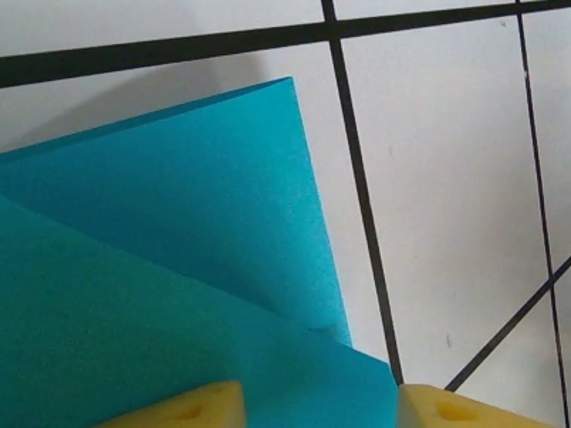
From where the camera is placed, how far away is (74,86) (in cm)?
8.2

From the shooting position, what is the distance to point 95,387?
0.076 metres

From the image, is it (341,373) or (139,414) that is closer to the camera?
(139,414)

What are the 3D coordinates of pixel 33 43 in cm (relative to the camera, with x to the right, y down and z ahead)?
(-3.5, -2.3, 7.8)

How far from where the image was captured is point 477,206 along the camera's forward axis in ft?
0.549

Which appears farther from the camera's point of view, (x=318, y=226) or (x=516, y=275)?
(x=516, y=275)

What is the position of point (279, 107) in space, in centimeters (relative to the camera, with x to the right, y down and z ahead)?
(-0.1, -2.0, 10.4)

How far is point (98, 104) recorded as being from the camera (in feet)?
0.278

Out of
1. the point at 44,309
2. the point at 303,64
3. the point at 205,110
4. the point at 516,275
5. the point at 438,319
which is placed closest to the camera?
the point at 44,309

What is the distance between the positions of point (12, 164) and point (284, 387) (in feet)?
0.178

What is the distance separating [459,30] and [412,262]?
0.227ft

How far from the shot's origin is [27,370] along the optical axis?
70mm

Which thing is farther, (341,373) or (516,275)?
(516,275)

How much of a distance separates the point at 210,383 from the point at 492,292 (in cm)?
11.5

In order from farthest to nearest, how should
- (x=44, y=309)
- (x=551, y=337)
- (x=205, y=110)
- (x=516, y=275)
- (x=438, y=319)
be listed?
(x=551, y=337) → (x=516, y=275) → (x=438, y=319) → (x=205, y=110) → (x=44, y=309)

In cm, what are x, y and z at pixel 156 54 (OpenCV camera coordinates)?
(-2.1, -2.6, 9.1)

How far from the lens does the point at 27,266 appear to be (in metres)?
0.070

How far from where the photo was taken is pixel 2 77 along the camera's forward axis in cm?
7.5

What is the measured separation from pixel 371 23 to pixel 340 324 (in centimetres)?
7.0

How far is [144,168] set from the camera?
8.5cm

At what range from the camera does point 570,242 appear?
0.731 ft

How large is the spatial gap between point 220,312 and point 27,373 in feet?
0.091

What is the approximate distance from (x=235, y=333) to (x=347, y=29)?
0.239ft
